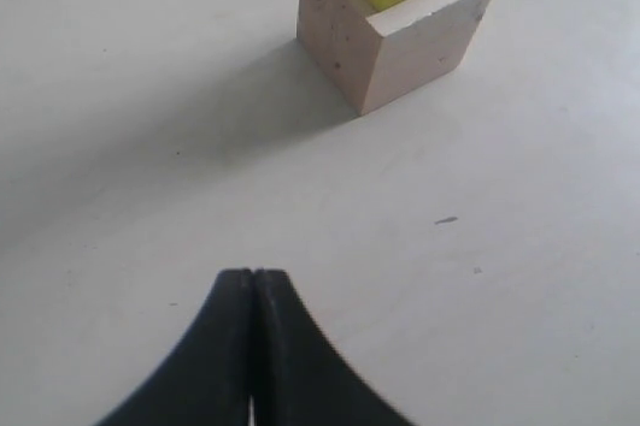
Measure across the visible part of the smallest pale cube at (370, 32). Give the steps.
Real span ≈ 10.8 cm
Edges: (298, 28), (470, 39)
Span in pixels = √((470 - 298)² + (39 - 28)²) = 172 px
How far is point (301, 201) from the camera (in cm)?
35.2
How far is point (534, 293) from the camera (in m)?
0.324
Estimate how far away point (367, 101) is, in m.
0.367
